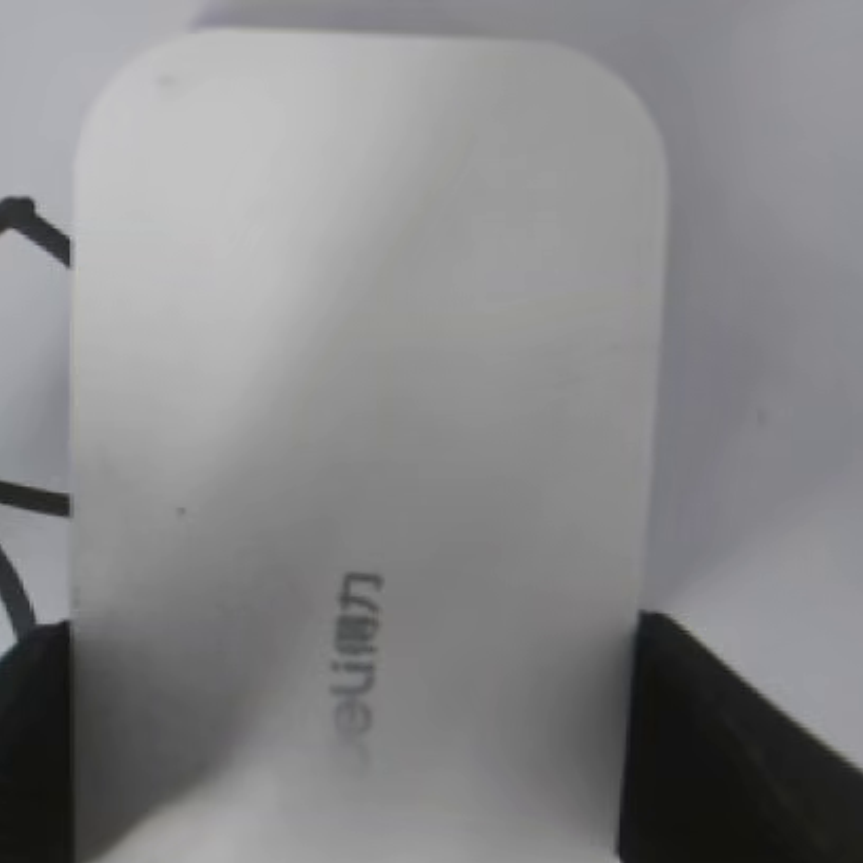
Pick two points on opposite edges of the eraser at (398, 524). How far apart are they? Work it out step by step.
Physical size ~ 6.0 cm
Opposite edges: (71, 521), (646, 527)
Size in pixels = sqrt((646 - 71)**2 + (527 - 521)**2) = 575 px
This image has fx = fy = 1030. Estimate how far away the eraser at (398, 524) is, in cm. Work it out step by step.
Distance = focal length * physical size / size in pixels = 1030 * 6.0 / 575 = 10.7 cm
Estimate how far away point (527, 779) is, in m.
0.112
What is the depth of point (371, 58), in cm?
10.2
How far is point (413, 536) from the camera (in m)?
0.108
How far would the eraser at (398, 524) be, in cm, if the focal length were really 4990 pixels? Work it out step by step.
Distance = focal length * physical size / size in pixels = 4990 * 6.0 / 575 = 52.1 cm
